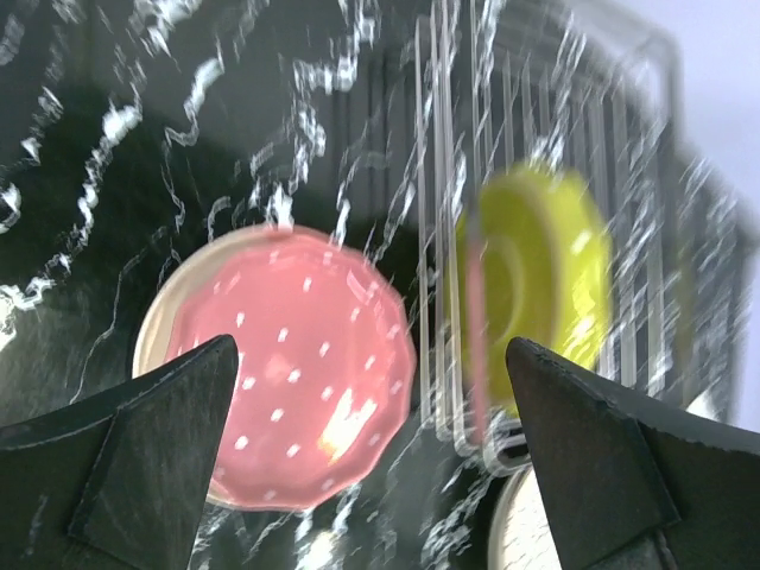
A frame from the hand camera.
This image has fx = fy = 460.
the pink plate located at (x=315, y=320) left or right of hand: Left.
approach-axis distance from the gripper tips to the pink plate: 13 cm.
